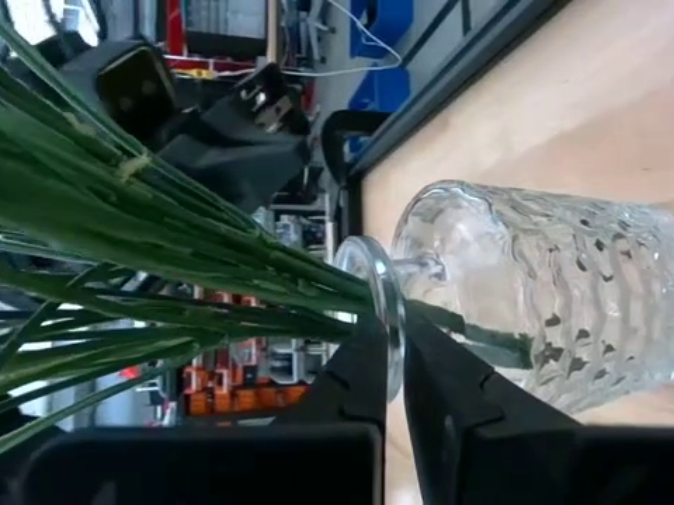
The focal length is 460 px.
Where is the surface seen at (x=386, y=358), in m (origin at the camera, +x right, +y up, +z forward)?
(0.009, -0.019, 0.079)

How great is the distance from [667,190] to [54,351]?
0.22 m

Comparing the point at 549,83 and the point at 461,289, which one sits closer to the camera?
the point at 461,289

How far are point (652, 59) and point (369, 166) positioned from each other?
0.35 m

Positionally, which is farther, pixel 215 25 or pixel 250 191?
pixel 215 25

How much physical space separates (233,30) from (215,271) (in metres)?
2.41

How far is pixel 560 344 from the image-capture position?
13.2cm

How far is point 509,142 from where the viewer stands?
28.0 cm

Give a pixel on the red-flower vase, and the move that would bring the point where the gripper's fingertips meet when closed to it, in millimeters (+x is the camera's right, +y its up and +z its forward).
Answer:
[555, 303], offset (52, 4, 23)

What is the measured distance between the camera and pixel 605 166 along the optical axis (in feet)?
0.68

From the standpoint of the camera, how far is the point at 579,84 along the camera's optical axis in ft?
0.73

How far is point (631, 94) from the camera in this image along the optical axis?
0.634 feet

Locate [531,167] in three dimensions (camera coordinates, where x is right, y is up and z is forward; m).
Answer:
(0.113, 0.049, 0.259)

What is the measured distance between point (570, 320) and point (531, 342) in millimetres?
15

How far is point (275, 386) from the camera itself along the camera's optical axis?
2.33 metres

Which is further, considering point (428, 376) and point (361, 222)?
point (361, 222)

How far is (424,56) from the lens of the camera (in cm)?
233.7

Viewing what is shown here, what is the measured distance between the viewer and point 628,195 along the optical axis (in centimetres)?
19.5
